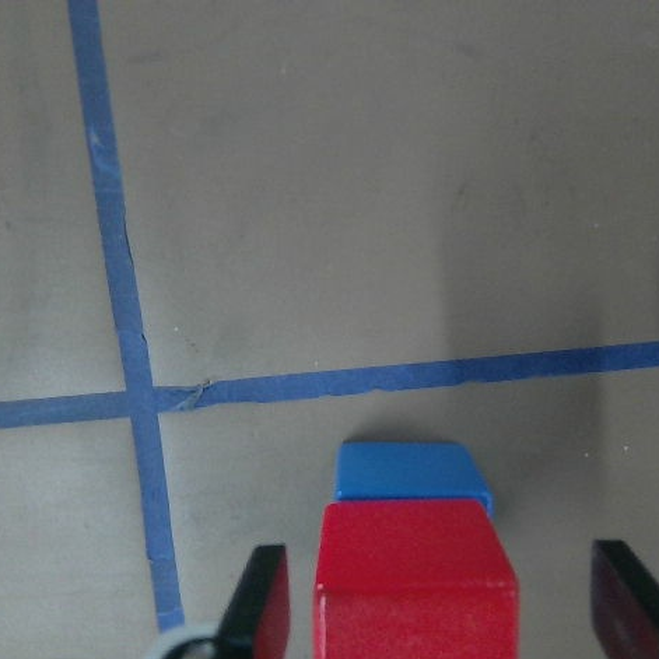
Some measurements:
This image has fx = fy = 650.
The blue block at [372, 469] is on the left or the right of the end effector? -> Left.
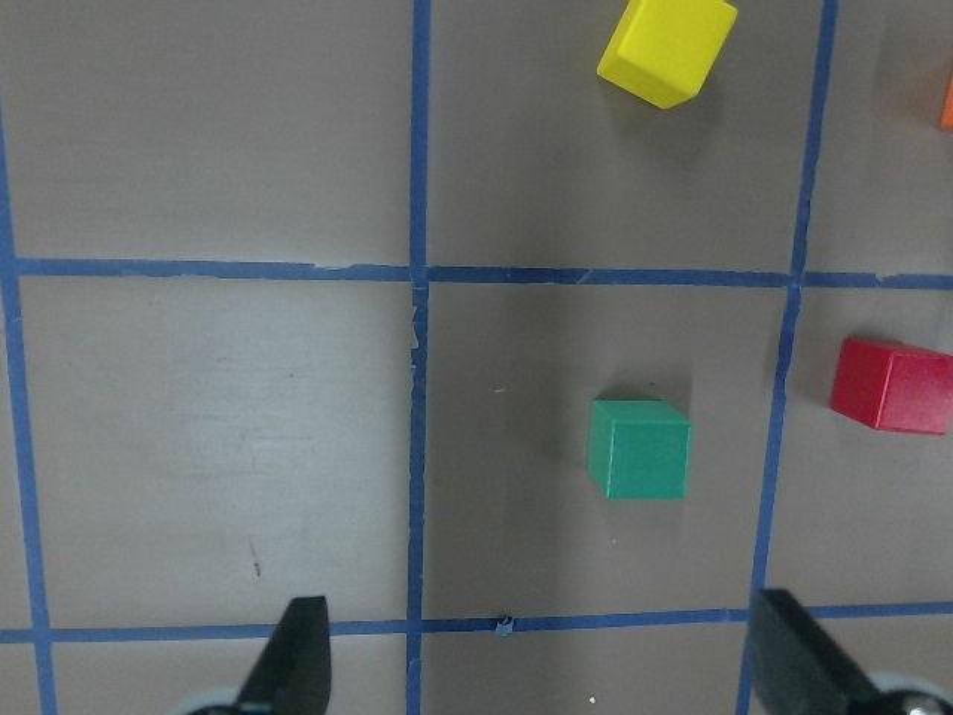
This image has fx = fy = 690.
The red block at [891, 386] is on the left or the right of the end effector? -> Right.
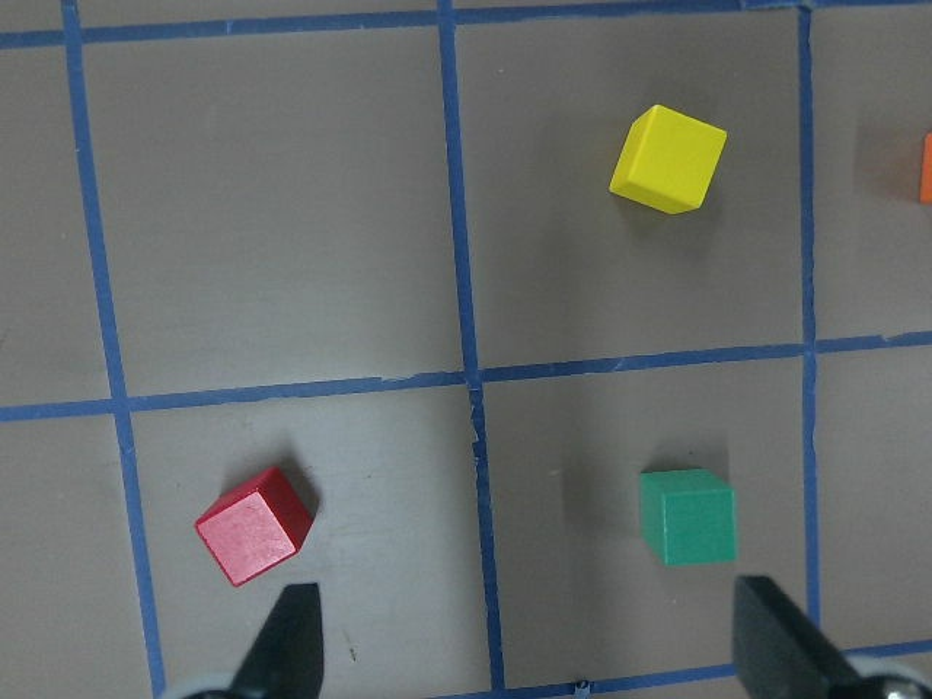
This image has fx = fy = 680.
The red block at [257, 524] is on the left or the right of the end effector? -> Left.
